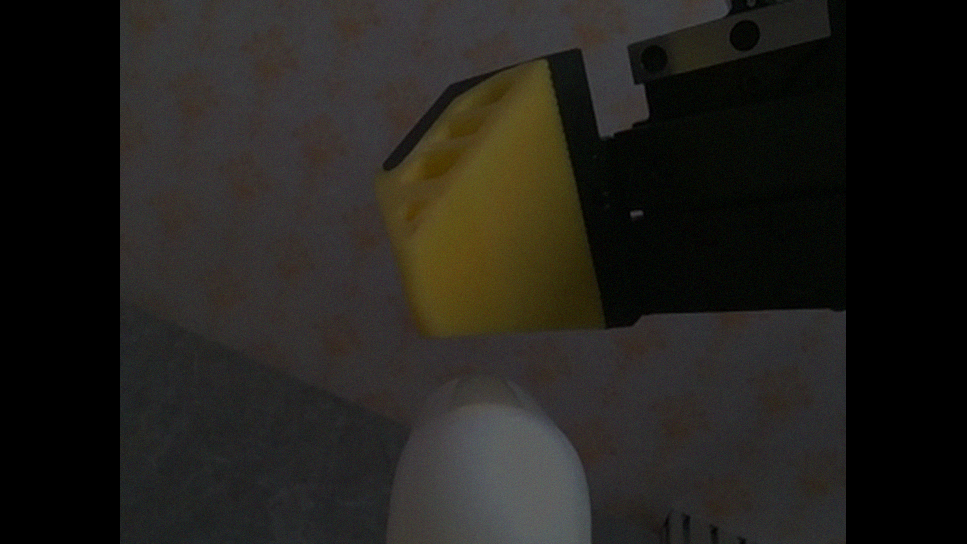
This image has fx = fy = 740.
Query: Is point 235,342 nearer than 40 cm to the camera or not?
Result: no
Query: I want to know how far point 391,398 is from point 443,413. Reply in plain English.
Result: Roughly 71.4 cm.
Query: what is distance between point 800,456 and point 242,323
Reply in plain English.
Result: 58.6 cm or so.
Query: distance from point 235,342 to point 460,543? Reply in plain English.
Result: 78.9 cm or so.
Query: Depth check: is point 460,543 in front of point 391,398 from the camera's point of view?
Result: yes
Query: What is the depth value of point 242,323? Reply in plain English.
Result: Looks like 79.9 cm.
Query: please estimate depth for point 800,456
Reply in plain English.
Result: Roughly 68.9 cm from the viewpoint.
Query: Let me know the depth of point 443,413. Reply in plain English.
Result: Its depth is about 7.8 cm.
